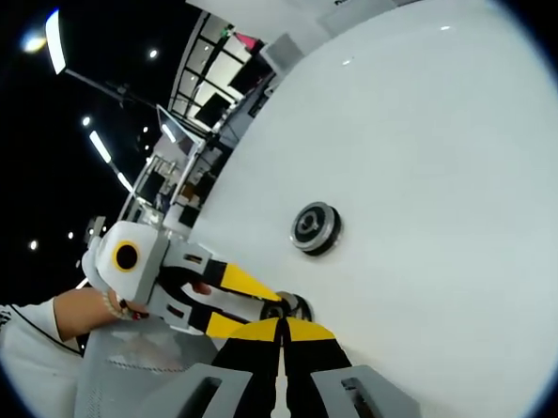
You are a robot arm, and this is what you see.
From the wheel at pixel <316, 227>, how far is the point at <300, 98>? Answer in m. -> Just about 0.411 metres.
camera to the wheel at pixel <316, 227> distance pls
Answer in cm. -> The camera is 14.5 centimetres from the wheel at pixel <316, 227>.
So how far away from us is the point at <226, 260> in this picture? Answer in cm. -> I'd estimate 27.8 centimetres.
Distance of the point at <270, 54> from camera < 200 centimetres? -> Yep.
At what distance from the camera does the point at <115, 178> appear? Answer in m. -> It's about 3.506 metres away.
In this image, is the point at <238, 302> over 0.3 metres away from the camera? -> Nope.
